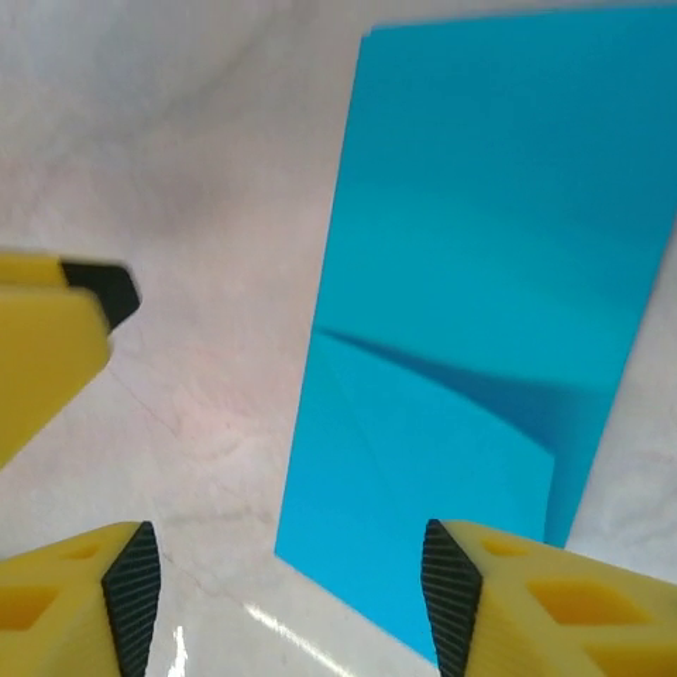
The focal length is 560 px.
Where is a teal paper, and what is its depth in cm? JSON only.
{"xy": [521, 148], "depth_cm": 14.9}
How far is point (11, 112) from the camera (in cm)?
33.6
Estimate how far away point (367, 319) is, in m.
0.187
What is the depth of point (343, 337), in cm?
19.4
